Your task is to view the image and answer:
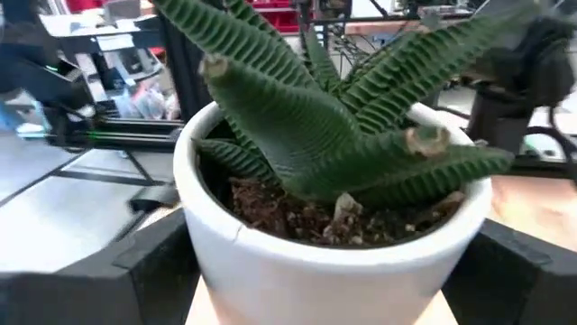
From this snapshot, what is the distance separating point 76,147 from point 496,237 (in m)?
0.577

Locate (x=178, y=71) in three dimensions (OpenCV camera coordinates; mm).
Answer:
(-128, -106, 342)

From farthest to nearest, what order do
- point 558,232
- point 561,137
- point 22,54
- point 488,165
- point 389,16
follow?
point 389,16 → point 22,54 → point 561,137 → point 558,232 → point 488,165

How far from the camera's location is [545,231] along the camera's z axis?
25.3cm

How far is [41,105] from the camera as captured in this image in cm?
44.9

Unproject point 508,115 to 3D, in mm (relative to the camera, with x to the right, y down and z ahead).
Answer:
(226, -49, 297)

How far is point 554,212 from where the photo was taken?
0.892ft

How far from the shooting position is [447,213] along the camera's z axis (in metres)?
0.067

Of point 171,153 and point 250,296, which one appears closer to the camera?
point 250,296

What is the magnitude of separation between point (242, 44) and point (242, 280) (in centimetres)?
5.4

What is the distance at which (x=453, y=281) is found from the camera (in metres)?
0.081

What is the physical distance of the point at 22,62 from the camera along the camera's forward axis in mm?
417

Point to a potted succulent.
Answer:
[334, 171]

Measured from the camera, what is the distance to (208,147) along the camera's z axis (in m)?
0.080

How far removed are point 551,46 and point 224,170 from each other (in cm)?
31.3

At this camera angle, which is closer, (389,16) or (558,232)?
(558,232)

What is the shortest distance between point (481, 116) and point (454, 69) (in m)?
0.288

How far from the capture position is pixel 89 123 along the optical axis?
480 mm
